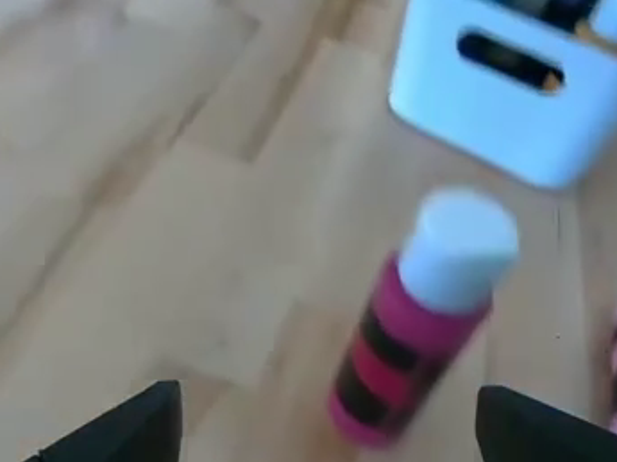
[request] Check this for me: is the white cap @ (462, 246) narrower than 1 centimeter? (yes/no)
[reply] no
[request] Does the pink bottle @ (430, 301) measure more than 5 centimeters in width? (yes/no)
[reply] no
[request] Express, in the camera's frame, the shift needed to bring the pink bottle @ (430, 301) to the location of the white cap @ (462, 246): left/right, up/down, forward/back. Give it in centimeters.
[reply] right: 0.5 centimeters; up: 1.4 centimeters; back: 1.2 centimeters
